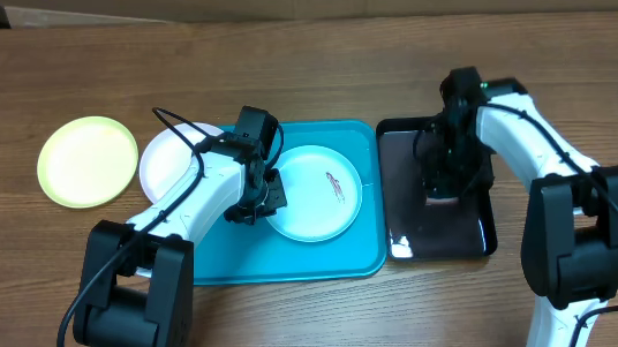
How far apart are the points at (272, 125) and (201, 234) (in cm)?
25.4
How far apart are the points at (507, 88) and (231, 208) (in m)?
0.437
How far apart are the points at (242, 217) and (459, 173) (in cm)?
34.3
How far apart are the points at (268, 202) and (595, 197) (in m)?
0.460
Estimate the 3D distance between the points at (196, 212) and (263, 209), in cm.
29.3
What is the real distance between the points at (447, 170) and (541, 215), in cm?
32.6
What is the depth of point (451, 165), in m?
0.816
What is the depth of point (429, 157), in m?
0.849
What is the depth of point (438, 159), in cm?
84.8
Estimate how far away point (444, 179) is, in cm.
83.1
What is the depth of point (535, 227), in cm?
52.8
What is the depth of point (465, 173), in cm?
81.3
